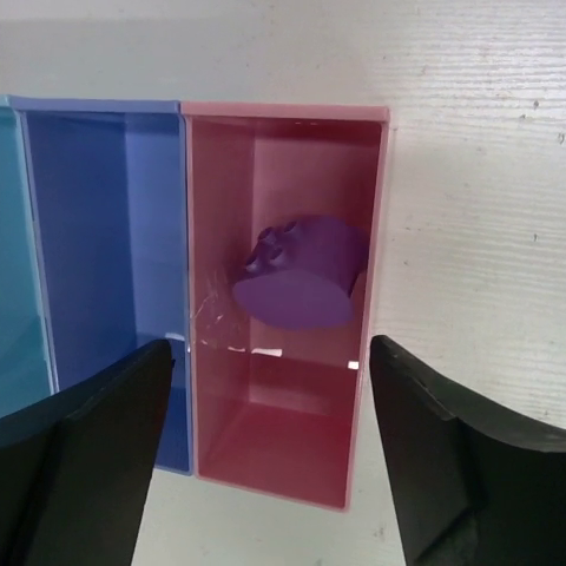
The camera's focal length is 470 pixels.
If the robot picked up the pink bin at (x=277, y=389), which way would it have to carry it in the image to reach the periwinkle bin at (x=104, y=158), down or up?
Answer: up
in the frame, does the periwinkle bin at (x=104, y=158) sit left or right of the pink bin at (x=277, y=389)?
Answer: left
